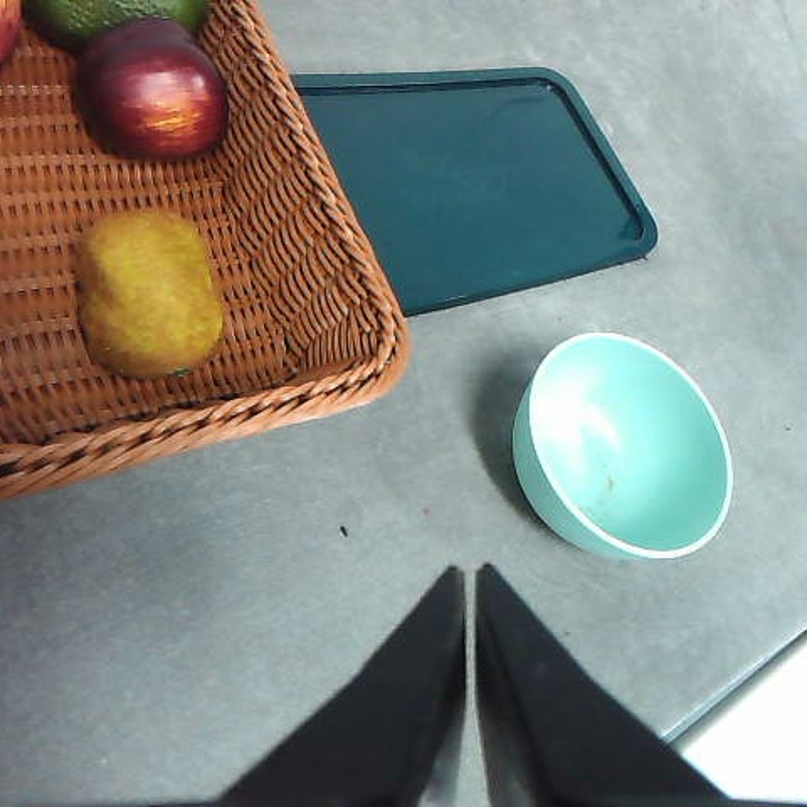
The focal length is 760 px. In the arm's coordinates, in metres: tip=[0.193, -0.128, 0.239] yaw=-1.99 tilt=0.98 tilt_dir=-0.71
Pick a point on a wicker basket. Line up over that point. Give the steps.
Wicker basket: pixel (22, 422)
Where the gripper would land: (255, 765)
Error right in the picture: about -0.110 m
Error up in the picture: about 0.115 m
Picture right, in the arm's axes = (cos(yaw), sin(yaw)) = (cos(-1.99), sin(-1.99)) = (-0.407, -0.913)
Picture up, in the arm's axes = (-sin(yaw), cos(yaw)) = (0.913, -0.407)
Move = error right * picture right + error up * picture up = -0.110 * (-0.407, -0.913) + 0.115 * (0.913, -0.407) = (0.150, 0.054) m
Goal = tip + move = (0.193, -0.128) + (0.150, 0.054) = (0.343, -0.074) m
Length of the move = sqrt(0.150^2 + 0.054^2) = 0.159 m
Lined up before the move (within 0.02 m)? 0.159 >= 0.02, so no
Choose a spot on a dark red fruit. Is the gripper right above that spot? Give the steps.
Dark red fruit: pixel (153, 86)
Where the gripper would land: (255, 765)
Error right in the picture: about -0.094 m
Error up in the picture: about 0.256 m
Picture right, in the arm's axes = (cos(yaw), sin(yaw)) = (cos(-1.99), sin(-1.99)) = (-0.407, -0.913)
Picture up, in the arm's axes = (-sin(yaw), cos(yaw)) = (0.913, -0.407)
Move = error right * picture right + error up * picture up = -0.094 * (-0.407, -0.913) + 0.256 * (0.913, -0.407) = (0.272, -0.018) m
Goal = tip + move = (0.193, -0.128) + (0.272, -0.018) = (0.465, -0.146) m
Length of the move = sqrt(0.272^2 + (-0.018)^2) = 0.273 m
Lined up (within 0.02 m)? 0.273 >= 0.02, so no
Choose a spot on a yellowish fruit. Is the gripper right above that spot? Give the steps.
Yellowish fruit: pixel (150, 295)
Where the gripper would land: (255, 765)
Error right in the picture: about -0.075 m
Error up in the picture: about 0.153 m
Picture right, in the arm's axes = (cos(yaw), sin(yaw)) = (cos(-1.99), sin(-1.99)) = (-0.407, -0.913)
Picture up, in the arm's axes = (-sin(yaw), cos(yaw)) = (0.913, -0.407)
Move = error right * picture right + error up * picture up = -0.075 * (-0.407, -0.913) + 0.153 * (0.913, -0.407) = (0.170, 0.006) m
Goal = tip + move = (0.193, -0.128) + (0.170, 0.006) = (0.363, -0.122) m
Length of the move = sqrt(0.170^2 + 0.006^2) = 0.170 m
Lined up (within 0.02 m)? 0.170 >= 0.02, so no
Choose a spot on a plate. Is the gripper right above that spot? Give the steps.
Plate: pixel (468, 177)
Where the gripper would land: (255, 765)
Error right in the picture: about 0.079 m
Error up in the picture: about 0.339 m
Picture right, in the arm's axes = (cos(yaw), sin(yaw)) = (cos(-1.99), sin(-1.99)) = (-0.407, -0.913)
Picture up, in the arm's axes = (-sin(yaw), cos(yaw)) = (0.913, -0.407)
Move = error right * picture right + error up * picture up = 0.079 * (-0.407, -0.913) + 0.339 * (0.913, -0.407) = (0.277, -0.210) m
Goal = tip + move = (0.193, -0.128) + (0.277, -0.210) = (0.470, -0.338) m
Length of the move = sqrt(0.277^2 + (-0.210)^2) = 0.348 m
Lined up (within 0.02 m)? 0.348 >= 0.02, so no
